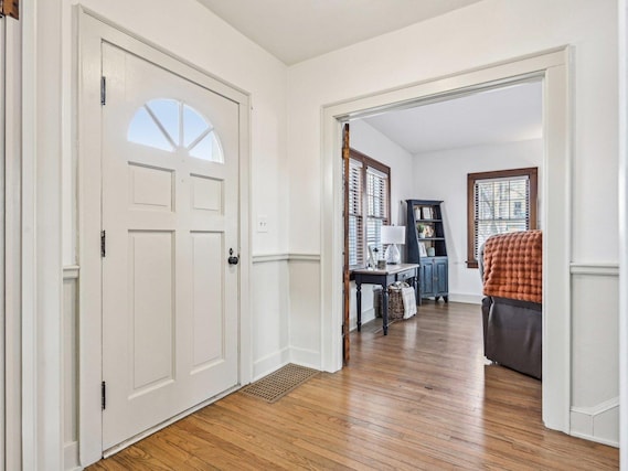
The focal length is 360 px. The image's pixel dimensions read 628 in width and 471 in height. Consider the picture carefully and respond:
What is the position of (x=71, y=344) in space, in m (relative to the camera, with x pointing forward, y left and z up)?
(1.62, 1.09, -0.49)

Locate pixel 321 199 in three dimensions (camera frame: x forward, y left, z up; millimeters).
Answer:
(2815, -59, 284)

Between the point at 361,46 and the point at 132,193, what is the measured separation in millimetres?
1924

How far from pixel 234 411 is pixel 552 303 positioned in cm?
193

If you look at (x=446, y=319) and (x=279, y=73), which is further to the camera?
(x=446, y=319)

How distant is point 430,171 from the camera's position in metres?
6.27

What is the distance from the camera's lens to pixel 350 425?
2.03 m

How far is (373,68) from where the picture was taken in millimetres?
2621

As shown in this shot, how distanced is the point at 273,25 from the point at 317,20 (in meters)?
0.31

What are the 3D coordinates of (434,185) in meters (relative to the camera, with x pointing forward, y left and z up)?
(6.26, -2.08, 0.86)

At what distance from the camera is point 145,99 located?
75.8 inches

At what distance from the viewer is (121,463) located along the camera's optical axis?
1.68 meters

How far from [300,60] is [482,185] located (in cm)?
421

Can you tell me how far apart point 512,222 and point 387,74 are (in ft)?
13.8

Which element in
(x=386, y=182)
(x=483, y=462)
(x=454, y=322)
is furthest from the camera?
(x=386, y=182)

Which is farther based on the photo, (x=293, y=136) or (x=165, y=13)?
(x=293, y=136)

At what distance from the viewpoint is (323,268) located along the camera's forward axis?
281 centimetres

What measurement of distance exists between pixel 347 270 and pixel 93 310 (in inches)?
72.7

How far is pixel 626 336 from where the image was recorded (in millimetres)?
423

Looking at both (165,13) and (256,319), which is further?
(256,319)

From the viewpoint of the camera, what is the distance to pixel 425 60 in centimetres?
241

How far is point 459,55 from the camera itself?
228cm

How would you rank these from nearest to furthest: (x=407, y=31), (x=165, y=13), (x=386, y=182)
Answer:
(x=165, y=13) → (x=407, y=31) → (x=386, y=182)
